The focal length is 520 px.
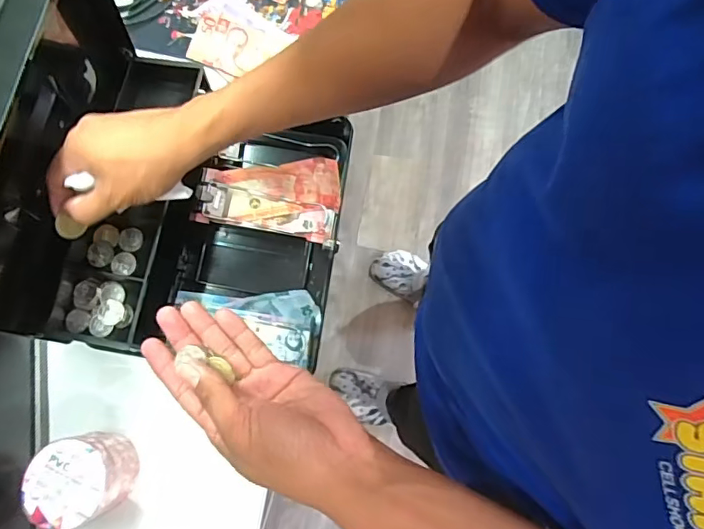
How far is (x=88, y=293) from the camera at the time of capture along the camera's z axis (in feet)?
1.592

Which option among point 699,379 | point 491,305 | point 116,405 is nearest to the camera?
point 699,379

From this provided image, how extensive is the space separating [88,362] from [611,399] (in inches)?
20.50

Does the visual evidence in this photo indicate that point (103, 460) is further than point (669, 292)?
Yes

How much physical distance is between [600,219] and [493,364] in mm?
121

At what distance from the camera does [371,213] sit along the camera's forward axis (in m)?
1.474

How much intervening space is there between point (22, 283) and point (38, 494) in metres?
0.207

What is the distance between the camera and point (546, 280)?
0.249 meters

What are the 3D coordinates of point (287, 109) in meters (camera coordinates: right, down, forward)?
(-0.049, -0.118, 0.383)

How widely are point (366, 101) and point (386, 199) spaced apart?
3.614ft

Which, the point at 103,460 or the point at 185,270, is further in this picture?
the point at 185,270

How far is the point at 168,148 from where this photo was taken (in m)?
0.374

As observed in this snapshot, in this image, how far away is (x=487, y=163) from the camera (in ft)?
5.287

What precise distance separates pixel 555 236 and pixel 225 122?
24.7 centimetres

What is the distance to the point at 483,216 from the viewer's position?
1.167 feet

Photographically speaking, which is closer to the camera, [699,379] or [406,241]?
[699,379]

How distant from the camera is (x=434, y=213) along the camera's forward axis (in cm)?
154.3

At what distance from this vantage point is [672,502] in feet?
0.597

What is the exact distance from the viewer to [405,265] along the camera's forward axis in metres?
1.394

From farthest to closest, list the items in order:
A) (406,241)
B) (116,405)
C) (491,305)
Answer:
(406,241), (116,405), (491,305)

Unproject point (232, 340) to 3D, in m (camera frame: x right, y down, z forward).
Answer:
(-0.090, 0.055, 0.387)

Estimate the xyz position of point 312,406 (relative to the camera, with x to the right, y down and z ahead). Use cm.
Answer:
(-2.8, 9.6, 36.6)

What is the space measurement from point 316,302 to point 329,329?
3.033ft
